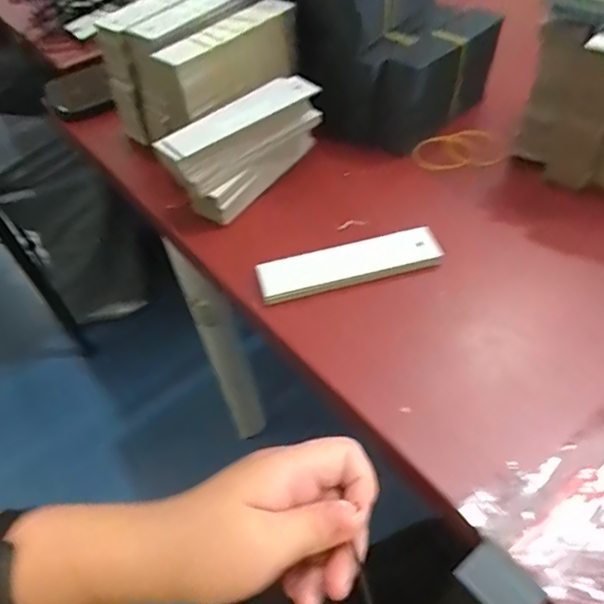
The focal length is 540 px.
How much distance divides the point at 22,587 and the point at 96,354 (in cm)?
121.7

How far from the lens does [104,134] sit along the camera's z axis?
57.2 centimetres

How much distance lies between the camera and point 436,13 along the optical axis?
507 mm

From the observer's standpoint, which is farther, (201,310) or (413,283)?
(201,310)

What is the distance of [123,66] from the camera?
0.48 m

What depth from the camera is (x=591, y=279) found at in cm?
39.3

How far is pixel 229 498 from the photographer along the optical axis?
25.3 cm

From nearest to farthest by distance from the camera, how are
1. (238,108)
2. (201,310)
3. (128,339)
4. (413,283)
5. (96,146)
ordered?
1. (413,283)
2. (238,108)
3. (96,146)
4. (201,310)
5. (128,339)

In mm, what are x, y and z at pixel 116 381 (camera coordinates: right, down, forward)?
(-502, 216, 1472)

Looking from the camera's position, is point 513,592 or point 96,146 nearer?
point 513,592

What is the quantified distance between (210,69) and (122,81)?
0.393ft

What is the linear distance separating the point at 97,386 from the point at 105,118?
3.449 feet

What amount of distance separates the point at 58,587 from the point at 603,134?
1.481 feet

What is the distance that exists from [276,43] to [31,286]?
117.7 centimetres

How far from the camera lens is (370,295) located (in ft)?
1.26

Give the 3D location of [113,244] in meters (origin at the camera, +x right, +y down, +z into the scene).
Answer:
(-0.443, -0.135, 1.280)

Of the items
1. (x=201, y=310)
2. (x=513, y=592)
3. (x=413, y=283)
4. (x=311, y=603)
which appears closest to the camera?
(x=513, y=592)

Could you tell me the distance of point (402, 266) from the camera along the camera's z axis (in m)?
0.38

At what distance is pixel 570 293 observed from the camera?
0.39 m

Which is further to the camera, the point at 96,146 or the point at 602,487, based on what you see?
the point at 96,146

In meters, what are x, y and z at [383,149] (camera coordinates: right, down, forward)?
(0.072, -0.136, 0.484)

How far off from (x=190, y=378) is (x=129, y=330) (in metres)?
0.27

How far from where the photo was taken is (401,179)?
0.45 m
